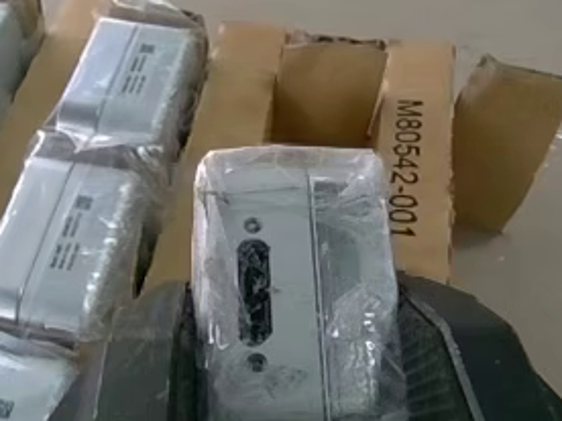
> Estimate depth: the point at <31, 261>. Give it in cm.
14
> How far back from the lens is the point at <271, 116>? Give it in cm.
19
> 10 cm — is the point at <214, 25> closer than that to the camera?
No
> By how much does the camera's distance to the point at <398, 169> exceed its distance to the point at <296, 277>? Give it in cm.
9
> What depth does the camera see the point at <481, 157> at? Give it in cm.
20
